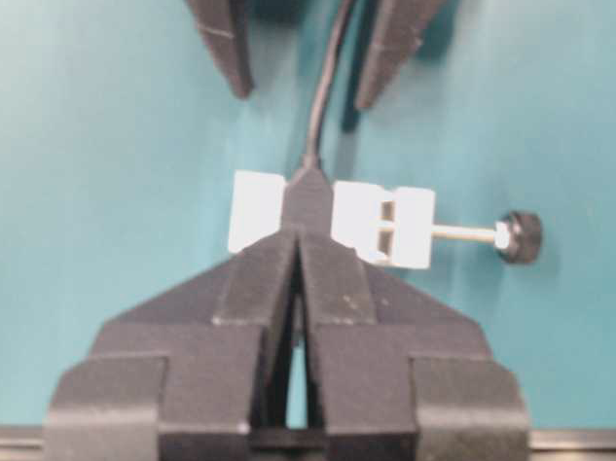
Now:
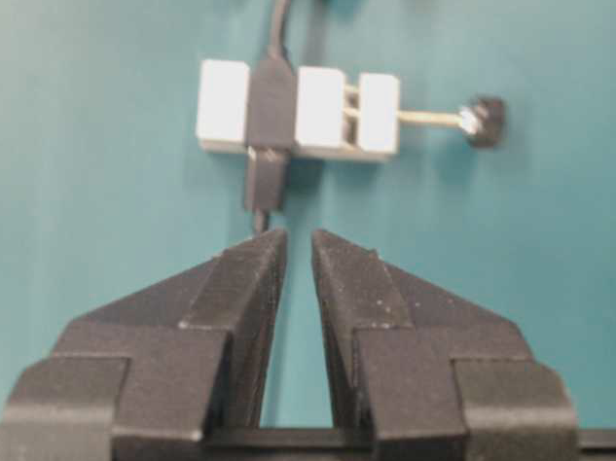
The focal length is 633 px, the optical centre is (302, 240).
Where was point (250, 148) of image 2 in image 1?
hidden
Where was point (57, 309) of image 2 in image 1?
hidden
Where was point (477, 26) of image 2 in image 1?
[516, 141]
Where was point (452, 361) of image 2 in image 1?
on the gripper
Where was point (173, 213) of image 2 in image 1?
hidden
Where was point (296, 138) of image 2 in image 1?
hidden
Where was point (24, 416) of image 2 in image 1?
on the gripper
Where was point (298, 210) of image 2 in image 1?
hidden
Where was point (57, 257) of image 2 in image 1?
hidden
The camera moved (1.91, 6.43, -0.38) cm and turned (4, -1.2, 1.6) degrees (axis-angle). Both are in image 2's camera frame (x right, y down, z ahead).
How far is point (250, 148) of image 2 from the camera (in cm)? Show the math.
In image 1: hidden, so can't triangulate
Depth ≈ 22.7 cm
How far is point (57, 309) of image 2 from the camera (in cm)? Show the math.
In image 1: hidden, so can't triangulate
Depth ≈ 23.6 cm
